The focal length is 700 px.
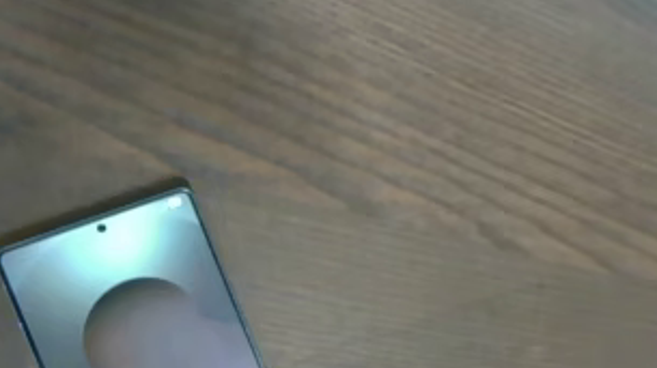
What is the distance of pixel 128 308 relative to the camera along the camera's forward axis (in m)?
0.293

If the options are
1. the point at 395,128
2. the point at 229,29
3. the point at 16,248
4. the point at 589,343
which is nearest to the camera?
the point at 16,248

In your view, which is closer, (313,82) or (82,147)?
(82,147)

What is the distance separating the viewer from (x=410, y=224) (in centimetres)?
36.6

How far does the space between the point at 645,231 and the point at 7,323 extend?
36.7cm

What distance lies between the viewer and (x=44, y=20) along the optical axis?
31.1 centimetres

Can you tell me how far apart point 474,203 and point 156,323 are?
0.597 ft

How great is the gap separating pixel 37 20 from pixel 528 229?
27.0cm

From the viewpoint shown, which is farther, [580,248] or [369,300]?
[580,248]

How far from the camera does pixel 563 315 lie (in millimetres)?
398

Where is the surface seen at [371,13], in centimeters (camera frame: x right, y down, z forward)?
(2.5, -9.3, 38.2)

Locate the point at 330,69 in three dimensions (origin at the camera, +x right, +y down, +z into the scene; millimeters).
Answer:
(2, -59, 364)

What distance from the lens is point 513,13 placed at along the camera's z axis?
1.406 feet

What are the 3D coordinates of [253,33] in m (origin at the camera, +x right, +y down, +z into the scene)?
(-0.035, -0.073, 0.350)

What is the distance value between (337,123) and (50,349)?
0.534 feet

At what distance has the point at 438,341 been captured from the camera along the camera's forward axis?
0.359m

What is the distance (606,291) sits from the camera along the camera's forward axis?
1.370ft

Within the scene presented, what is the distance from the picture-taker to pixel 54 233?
287 mm

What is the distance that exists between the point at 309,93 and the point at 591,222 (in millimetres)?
199

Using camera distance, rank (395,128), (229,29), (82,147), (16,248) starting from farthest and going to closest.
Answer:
(395,128)
(229,29)
(82,147)
(16,248)

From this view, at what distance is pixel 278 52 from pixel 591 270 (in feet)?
0.752

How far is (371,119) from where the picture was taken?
1.211ft

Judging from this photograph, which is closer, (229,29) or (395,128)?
(229,29)
